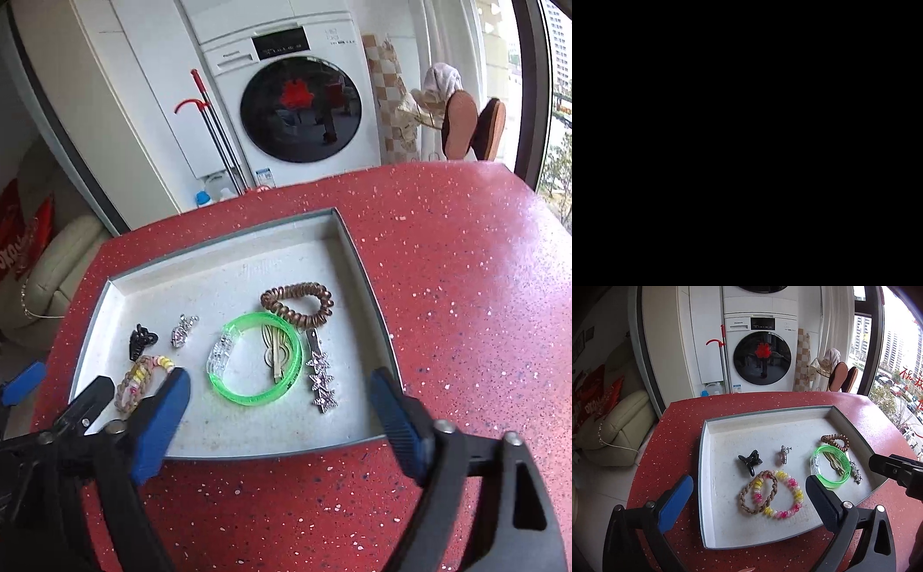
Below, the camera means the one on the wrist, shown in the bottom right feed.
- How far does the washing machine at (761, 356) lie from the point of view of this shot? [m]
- 0.983 metres
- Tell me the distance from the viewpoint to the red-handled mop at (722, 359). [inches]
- 31.7 inches
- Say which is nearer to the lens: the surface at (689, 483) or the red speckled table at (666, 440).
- the surface at (689, 483)
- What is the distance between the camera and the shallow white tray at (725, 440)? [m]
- 0.252 metres
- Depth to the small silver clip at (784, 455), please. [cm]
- 20.5 centimetres
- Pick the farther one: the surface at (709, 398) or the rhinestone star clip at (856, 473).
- the surface at (709, 398)
